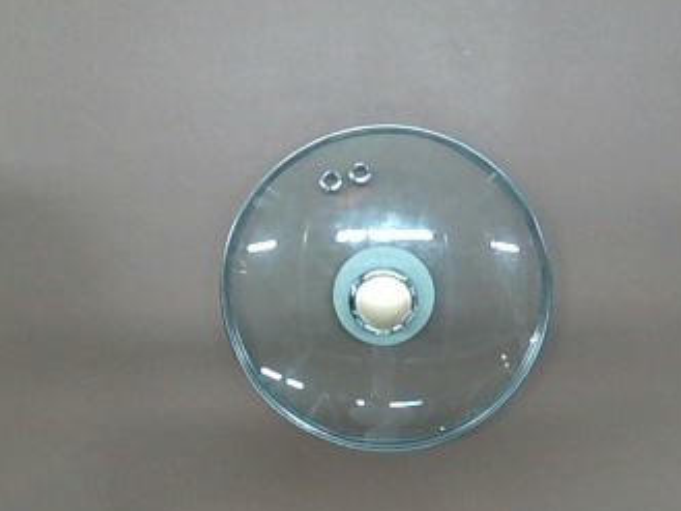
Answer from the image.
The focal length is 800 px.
Input: How far away does the spot at pixel column 145, row 466 sit from the point where this was shot?
Output: Roughly 24.1 inches
Input: The lid at pixel column 386, row 286 — depth?
Output: Roughly 22.1 inches
Input: I need the actual distance from the spot at pixel column 551, row 263 to the spot at pixel column 145, row 466, not the on-screen one.
Output: Roughly 13.4 inches
